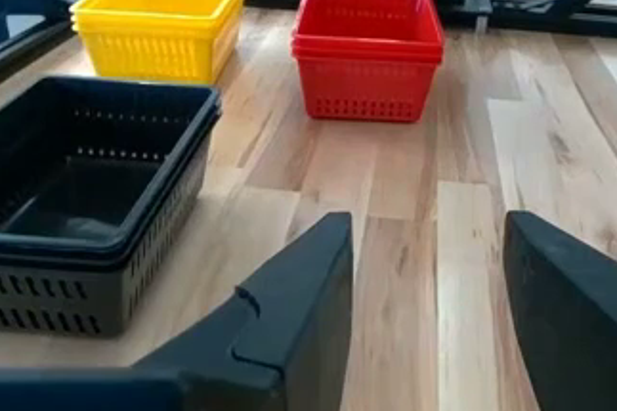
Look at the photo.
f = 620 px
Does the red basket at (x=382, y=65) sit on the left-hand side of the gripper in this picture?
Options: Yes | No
Yes
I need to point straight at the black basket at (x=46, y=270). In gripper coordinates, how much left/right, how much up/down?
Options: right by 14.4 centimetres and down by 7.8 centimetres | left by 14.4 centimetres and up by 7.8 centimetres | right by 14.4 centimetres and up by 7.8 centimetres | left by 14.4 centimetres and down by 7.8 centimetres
left by 14.4 centimetres and down by 7.8 centimetres
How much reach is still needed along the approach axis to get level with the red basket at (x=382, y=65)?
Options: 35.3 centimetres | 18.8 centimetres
35.3 centimetres
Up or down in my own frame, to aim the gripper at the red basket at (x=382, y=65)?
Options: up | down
down
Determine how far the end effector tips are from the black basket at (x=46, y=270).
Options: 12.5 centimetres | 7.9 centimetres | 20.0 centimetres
20.0 centimetres
